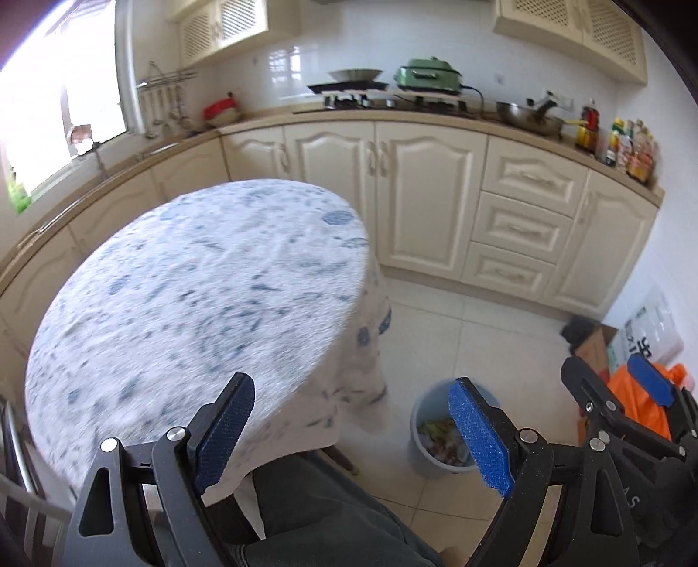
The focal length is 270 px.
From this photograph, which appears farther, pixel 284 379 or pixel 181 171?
pixel 181 171

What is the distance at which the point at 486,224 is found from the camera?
3.051ft

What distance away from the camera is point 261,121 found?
937 millimetres

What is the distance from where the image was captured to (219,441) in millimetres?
74

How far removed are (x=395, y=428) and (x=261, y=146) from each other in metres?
1.265

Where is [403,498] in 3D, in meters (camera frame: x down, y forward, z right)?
(0.555, 0.622, 0.156)

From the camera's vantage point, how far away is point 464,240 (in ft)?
3.350

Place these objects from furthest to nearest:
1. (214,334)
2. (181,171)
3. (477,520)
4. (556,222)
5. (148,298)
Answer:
(181,171) > (556,222) > (477,520) > (148,298) > (214,334)

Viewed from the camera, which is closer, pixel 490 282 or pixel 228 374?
pixel 228 374

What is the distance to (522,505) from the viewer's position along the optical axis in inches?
1.62

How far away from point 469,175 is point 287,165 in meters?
0.764

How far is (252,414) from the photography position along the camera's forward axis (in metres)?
0.156

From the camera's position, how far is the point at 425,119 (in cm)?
74.2

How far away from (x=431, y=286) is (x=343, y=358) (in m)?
1.111

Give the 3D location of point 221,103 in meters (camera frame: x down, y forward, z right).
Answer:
(-1.321, 1.261, -0.832)

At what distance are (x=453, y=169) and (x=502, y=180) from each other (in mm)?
189

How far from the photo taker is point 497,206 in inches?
33.76
